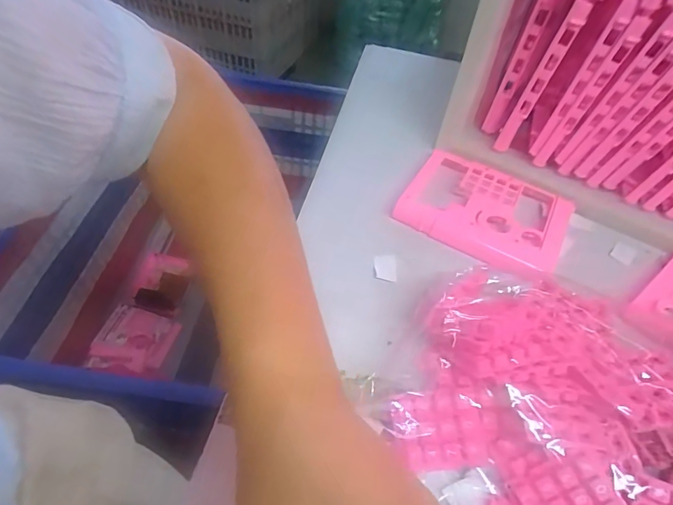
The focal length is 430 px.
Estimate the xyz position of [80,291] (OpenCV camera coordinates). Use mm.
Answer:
(-570, 87, 966)

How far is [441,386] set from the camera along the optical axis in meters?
0.317

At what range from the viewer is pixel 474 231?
0.432 m

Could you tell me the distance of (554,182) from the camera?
48.6 centimetres

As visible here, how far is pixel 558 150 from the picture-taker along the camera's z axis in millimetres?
477

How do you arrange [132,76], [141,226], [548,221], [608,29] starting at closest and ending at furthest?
[132,76], [608,29], [548,221], [141,226]

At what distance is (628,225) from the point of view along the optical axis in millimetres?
465

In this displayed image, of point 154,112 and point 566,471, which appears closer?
point 154,112

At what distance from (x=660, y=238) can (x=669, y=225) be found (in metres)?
0.017

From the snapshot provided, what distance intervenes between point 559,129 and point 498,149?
0.215 feet

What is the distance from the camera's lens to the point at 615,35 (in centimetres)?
39.0

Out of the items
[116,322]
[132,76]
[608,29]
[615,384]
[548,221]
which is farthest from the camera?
[116,322]

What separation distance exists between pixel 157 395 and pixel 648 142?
63.5 cm

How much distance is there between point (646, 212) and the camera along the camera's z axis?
464 millimetres

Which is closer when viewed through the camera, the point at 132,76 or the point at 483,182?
the point at 132,76

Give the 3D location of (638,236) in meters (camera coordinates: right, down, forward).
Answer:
(0.321, -0.017, 0.460)

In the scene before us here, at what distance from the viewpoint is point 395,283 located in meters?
0.393

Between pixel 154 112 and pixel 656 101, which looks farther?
pixel 656 101

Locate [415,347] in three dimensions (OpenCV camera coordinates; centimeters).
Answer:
(6.1, 7.3, 33.5)

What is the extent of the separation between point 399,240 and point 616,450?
23.7 cm

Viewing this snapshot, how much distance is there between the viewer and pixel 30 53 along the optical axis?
0.183m

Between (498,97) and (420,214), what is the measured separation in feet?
0.616

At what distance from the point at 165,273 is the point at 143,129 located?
1.015 m
